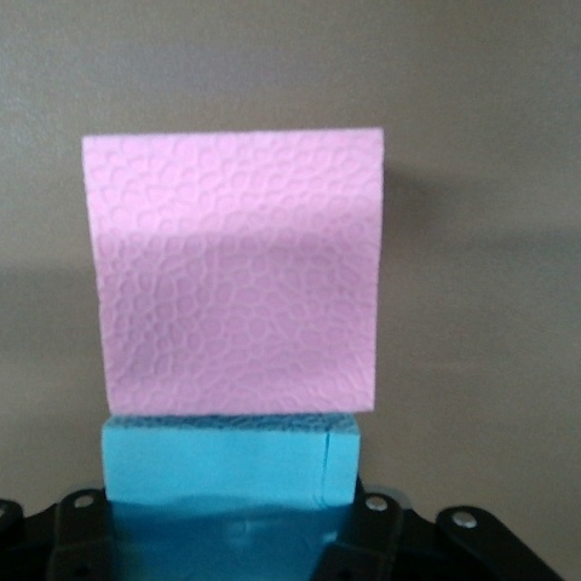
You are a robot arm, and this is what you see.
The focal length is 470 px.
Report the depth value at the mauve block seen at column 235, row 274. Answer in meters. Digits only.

0.094

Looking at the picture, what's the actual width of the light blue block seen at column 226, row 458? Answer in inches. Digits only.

0.9

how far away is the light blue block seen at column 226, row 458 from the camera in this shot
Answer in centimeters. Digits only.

10.4

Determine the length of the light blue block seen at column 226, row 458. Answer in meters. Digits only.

0.058

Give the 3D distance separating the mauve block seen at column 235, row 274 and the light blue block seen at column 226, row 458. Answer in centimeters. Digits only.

4.2

